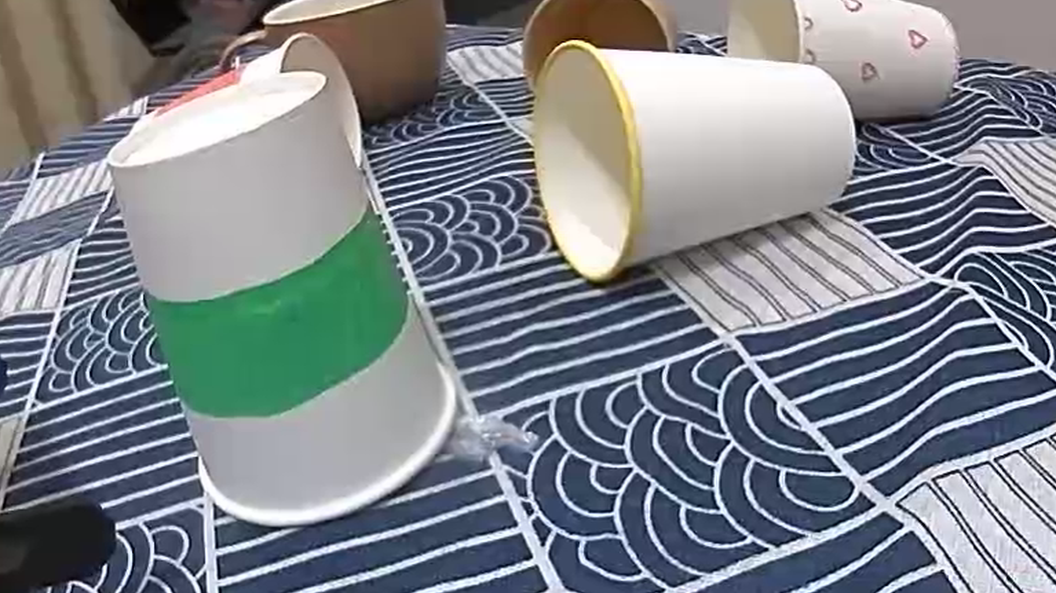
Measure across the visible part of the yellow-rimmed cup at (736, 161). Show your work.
Physical span ≈ 10.7 cm
Edge pixels: (536, 161), (852, 161)
Apparent span = 852 − 536 = 316 px
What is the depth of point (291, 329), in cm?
17.1
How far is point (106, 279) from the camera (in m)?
0.32
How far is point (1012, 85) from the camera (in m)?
0.40
